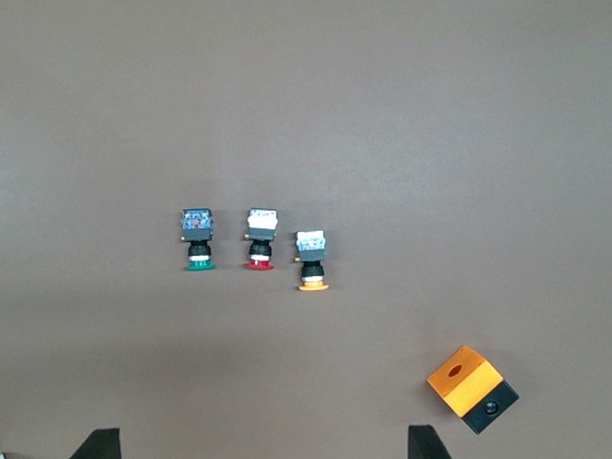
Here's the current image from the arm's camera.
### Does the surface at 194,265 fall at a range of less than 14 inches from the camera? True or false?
False.

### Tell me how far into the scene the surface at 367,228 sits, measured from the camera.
Maybe 25.8 inches.

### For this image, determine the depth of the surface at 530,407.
26.5 inches or so.

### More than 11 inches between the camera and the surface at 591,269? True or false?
True.

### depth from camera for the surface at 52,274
Roughly 25.1 inches from the viewpoint.

